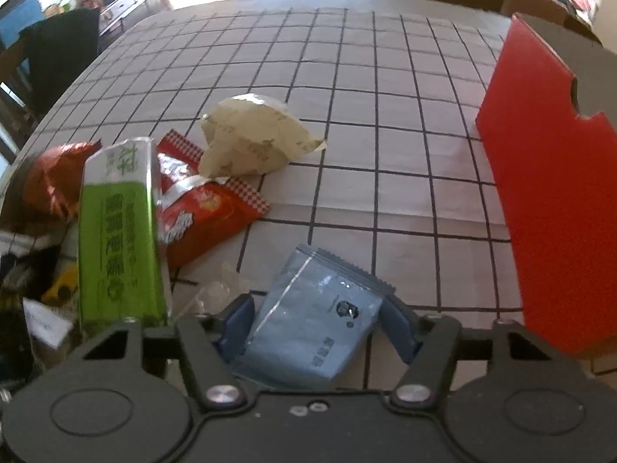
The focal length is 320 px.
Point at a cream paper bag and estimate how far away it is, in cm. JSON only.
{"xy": [253, 142], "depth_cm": 19.6}
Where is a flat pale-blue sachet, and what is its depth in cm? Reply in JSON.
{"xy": [313, 320], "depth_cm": 12.8}
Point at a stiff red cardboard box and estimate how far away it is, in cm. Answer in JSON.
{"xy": [578, 211], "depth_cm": 12.0}
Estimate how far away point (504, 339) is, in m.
0.070
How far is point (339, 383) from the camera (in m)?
0.152
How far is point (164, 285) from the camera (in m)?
0.142
